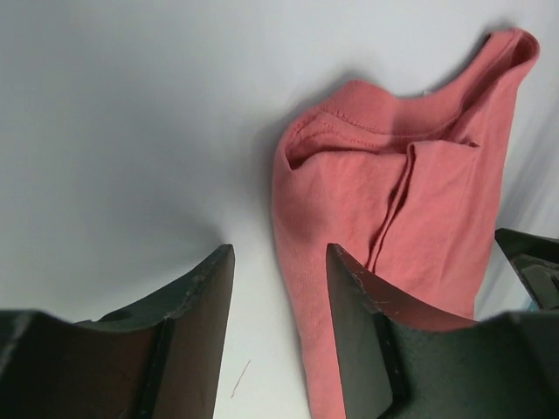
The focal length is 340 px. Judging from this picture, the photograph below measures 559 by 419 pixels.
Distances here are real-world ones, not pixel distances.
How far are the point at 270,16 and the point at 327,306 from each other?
5.62 inches

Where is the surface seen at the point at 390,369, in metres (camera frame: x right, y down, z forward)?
(0.020, 0.029, 0.063)

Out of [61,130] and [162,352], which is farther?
[61,130]

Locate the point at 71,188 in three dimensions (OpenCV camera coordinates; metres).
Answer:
(-0.067, -0.007, 0.107)

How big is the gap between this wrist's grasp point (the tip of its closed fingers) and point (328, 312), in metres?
0.064

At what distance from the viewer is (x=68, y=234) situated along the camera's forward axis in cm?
11.1

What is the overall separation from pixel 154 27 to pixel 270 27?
0.045 m

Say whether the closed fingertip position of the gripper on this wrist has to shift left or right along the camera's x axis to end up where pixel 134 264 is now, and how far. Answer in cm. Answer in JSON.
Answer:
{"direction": "left", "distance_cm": 5.4}

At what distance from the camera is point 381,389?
71 millimetres

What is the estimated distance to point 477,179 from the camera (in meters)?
0.275

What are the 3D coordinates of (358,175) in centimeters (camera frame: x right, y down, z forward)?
(3.9, -1.9, 17.7)

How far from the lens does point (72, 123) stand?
102 mm

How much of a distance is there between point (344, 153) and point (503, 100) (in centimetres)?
16.7

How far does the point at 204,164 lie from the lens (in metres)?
0.133

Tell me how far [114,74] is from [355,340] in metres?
0.106

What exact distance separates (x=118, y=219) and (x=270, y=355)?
0.412ft

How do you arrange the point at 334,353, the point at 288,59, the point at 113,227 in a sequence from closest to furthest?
the point at 113,227 → the point at 288,59 → the point at 334,353

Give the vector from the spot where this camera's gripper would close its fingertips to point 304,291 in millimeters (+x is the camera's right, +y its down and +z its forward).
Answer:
(13, 23, 28)

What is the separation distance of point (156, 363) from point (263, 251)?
0.109m

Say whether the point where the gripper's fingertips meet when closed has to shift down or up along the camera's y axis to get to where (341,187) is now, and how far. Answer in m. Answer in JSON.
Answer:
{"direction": "up", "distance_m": 0.031}

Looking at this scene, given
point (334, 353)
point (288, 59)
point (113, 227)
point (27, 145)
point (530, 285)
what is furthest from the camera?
point (530, 285)

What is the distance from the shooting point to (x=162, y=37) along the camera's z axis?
109 millimetres

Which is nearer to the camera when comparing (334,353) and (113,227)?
(113,227)

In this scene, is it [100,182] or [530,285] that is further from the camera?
[530,285]

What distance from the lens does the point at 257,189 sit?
6.03 inches

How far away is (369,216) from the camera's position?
0.631 feet

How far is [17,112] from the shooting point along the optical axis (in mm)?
93
